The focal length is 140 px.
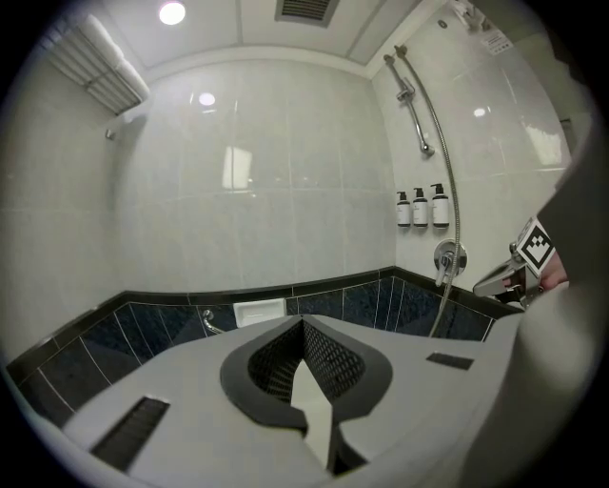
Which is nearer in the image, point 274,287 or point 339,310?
point 274,287

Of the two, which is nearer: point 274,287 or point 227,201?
point 227,201

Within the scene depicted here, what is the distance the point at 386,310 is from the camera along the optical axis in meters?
0.78

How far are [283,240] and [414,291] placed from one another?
69.7 centimetres

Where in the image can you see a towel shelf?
(95, 67)

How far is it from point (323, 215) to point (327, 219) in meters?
0.03

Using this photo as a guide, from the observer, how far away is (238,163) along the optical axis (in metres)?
0.51

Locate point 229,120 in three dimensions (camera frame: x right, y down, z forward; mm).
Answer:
(-311, -525, 477)

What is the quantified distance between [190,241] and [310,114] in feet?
2.54

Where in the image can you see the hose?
(453,181)

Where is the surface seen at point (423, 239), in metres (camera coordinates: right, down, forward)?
(0.560, -0.009, 0.545)

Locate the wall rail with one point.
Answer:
(414, 113)

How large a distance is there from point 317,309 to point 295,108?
0.96 meters

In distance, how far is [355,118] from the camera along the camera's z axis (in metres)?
0.59

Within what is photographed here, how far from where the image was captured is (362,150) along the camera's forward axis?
0.62 metres

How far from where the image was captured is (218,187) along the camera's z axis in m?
0.51

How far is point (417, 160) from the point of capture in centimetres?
51.2

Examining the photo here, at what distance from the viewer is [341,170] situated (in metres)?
0.61

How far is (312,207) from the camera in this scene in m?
0.60

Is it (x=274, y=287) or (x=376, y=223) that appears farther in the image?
(x=376, y=223)
